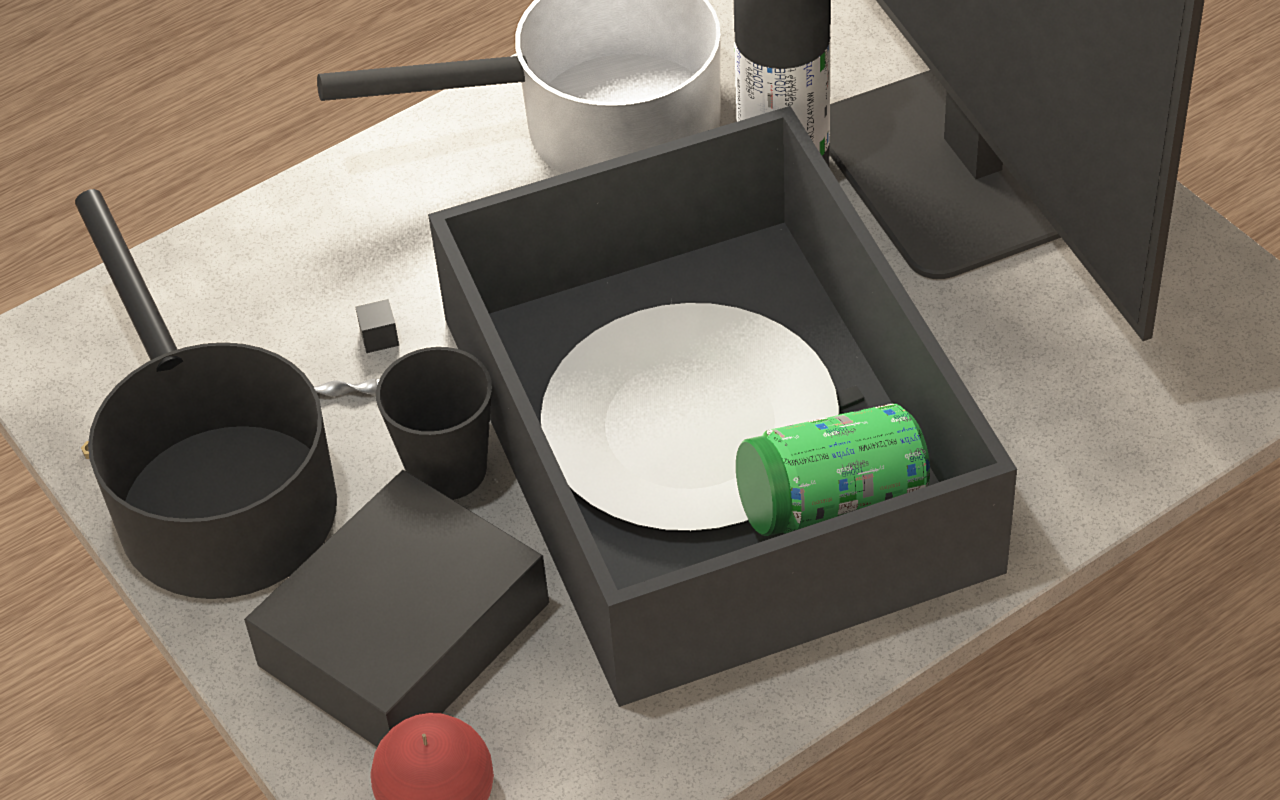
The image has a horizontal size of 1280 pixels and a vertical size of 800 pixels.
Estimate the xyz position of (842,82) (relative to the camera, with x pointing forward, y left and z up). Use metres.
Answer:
(2.164, -0.175, 0.274)

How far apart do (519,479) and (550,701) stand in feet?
0.639

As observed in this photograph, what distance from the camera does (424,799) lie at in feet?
5.390

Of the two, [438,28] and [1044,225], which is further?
[438,28]

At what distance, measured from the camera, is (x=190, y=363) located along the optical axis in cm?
188.0

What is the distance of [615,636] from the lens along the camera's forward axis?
1.693m

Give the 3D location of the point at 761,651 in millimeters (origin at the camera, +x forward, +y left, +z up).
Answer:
(1771, -86, -178)

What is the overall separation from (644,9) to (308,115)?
42.89 inches

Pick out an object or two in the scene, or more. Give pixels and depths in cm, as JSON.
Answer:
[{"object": "pot", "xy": [206, 450], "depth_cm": 192.3}, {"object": "box", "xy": [398, 609], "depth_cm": 174.8}]

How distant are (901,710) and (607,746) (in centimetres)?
85.4

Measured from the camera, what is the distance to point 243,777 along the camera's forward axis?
2523mm

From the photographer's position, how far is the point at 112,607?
2671 mm

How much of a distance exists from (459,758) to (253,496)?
1.107ft

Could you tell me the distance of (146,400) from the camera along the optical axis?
1.881m

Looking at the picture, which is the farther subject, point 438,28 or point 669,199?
point 438,28

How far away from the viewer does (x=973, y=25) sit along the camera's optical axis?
1936 mm

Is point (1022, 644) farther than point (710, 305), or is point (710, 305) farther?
point (1022, 644)

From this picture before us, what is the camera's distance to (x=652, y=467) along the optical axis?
1.886 metres
